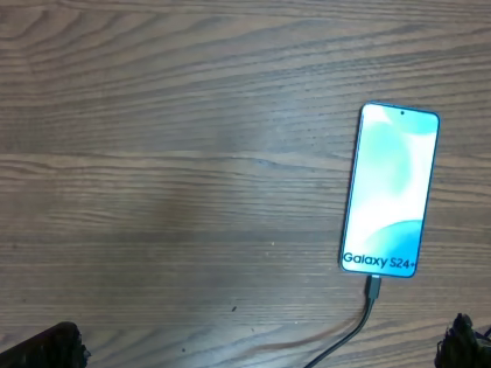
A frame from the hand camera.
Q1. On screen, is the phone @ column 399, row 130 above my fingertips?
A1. Yes.

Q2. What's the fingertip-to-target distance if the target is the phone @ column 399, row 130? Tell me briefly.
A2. 0.303 meters.

